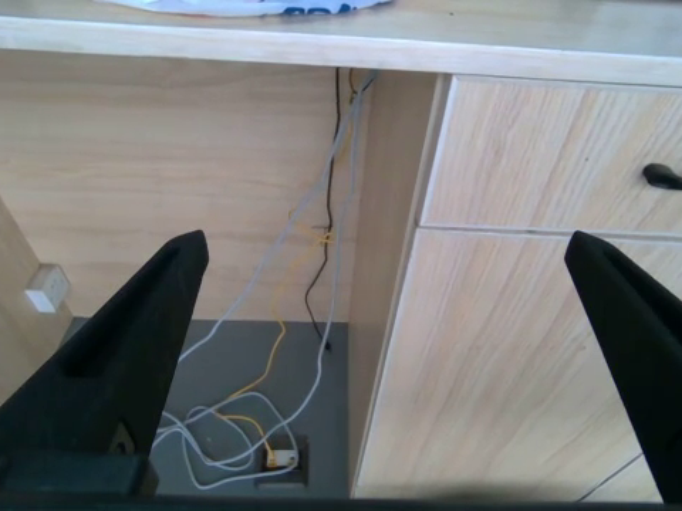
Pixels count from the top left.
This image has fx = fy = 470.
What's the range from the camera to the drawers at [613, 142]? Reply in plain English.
The drawers at [613, 142] sits about 29.2 cm away.
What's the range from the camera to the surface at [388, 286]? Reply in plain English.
The surface at [388, 286] sits about 48.3 cm away.
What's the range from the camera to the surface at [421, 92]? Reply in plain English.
The surface at [421, 92] sits about 38.2 cm away.
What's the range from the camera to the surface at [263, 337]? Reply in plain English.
The surface at [263, 337] sits about 127.2 cm away.
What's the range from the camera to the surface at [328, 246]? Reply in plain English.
The surface at [328, 246] sits about 109.8 cm away.
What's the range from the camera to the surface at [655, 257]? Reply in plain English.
The surface at [655, 257] sits about 36.3 cm away.
